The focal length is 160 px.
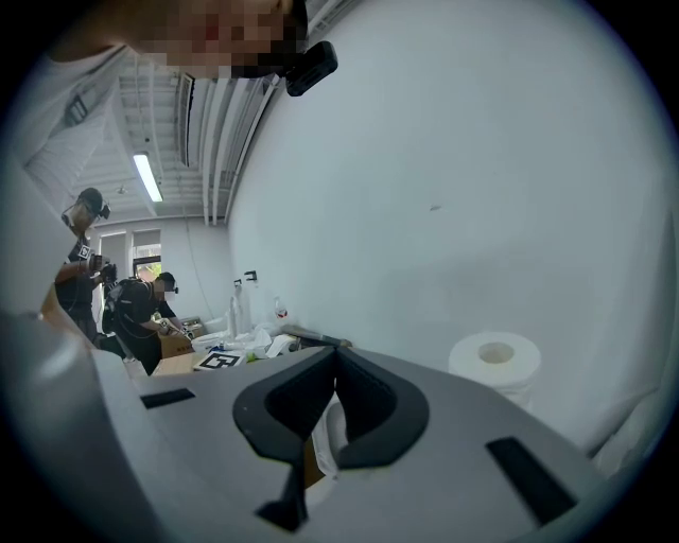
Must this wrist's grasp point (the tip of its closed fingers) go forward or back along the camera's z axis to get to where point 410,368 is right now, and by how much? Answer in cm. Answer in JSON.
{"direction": "back", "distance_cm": 2.8}

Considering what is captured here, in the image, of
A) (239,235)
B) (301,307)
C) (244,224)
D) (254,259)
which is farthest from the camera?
(239,235)

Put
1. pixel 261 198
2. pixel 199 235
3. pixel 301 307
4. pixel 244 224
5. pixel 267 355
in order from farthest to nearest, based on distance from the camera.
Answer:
pixel 199 235 → pixel 244 224 → pixel 261 198 → pixel 301 307 → pixel 267 355

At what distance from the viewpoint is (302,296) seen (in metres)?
0.819

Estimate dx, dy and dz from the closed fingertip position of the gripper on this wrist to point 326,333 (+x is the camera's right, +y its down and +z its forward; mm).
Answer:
(-54, 239, 595)

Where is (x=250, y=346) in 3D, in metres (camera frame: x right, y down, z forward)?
(-0.374, 0.323, 0.588)

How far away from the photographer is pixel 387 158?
0.385 metres

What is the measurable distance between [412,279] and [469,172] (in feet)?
0.918

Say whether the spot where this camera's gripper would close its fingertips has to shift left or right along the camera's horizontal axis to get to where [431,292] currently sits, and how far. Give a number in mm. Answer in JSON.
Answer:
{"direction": "right", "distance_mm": 226}

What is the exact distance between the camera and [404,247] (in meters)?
0.390

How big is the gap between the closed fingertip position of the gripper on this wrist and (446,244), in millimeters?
337

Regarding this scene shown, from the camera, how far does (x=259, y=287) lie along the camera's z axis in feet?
4.803

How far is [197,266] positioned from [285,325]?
3.201 metres

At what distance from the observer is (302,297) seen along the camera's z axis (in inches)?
32.32

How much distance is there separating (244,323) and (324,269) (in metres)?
0.730

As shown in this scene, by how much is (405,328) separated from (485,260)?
0.857 ft

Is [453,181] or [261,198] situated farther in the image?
[261,198]

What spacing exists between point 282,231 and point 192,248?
10.511 feet

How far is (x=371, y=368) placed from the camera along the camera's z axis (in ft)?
0.261

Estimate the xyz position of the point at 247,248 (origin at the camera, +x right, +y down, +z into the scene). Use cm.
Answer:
(-105.2, -24.3, 168.0)

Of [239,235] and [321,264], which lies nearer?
[321,264]

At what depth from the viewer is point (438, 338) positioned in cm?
34.0

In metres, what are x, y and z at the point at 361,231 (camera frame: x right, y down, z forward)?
(0.068, -0.120, 0.491)

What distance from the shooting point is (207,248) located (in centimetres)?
278.6

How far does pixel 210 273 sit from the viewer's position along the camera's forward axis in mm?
2774

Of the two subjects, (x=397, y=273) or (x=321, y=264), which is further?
(x=321, y=264)

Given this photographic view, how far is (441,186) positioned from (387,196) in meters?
0.145
